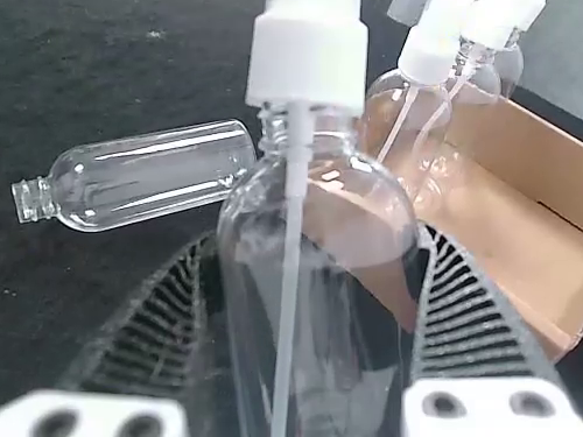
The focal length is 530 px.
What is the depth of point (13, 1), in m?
0.391
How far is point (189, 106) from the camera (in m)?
0.340
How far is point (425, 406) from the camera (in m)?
0.080
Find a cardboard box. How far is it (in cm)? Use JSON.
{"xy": [553, 216], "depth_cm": 32.7}
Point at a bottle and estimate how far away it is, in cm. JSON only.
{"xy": [107, 185], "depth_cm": 25.6}
